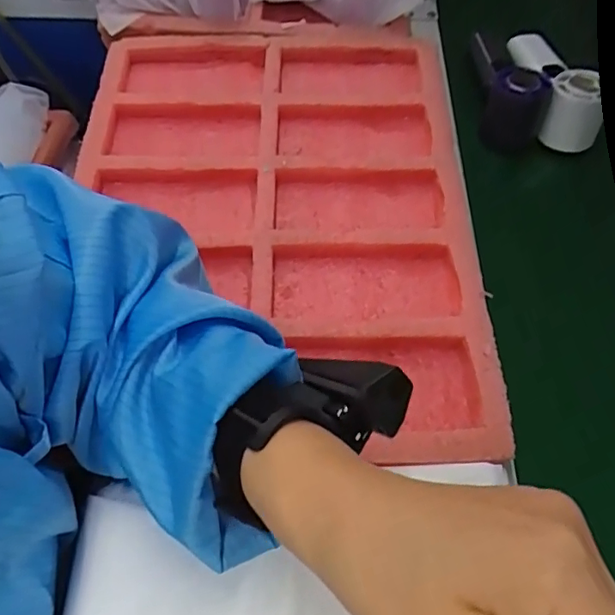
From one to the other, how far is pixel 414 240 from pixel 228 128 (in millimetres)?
200

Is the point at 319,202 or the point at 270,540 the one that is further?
the point at 319,202

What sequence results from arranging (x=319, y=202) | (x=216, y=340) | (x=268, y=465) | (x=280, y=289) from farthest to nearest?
1. (x=319, y=202)
2. (x=280, y=289)
3. (x=216, y=340)
4. (x=268, y=465)

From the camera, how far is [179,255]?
1.088 feet

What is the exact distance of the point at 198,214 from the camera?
44.7cm

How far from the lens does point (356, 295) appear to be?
41.0 cm

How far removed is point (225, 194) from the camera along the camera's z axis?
0.459 meters

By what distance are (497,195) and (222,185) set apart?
280mm

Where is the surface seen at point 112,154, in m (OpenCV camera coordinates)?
(-0.171, -0.135, 0.466)

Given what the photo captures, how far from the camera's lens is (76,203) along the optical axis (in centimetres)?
29.1

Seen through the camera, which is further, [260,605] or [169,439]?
[260,605]

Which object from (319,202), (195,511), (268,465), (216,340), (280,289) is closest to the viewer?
(268,465)

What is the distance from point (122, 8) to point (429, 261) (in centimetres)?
39.2

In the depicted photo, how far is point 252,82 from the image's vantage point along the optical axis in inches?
20.29

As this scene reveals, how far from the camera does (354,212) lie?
0.451 m

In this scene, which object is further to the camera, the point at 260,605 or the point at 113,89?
the point at 113,89

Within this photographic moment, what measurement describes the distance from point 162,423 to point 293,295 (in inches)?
7.11

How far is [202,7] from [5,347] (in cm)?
42.9

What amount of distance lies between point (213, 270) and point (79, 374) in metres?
0.176

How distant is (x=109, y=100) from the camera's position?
475mm

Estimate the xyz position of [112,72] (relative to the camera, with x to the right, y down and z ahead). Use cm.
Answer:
(-17.8, -21.5, 48.5)

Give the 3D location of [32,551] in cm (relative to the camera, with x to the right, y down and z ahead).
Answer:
(-13.1, 11.7, 25.3)

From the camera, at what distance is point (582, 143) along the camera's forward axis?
48.5cm
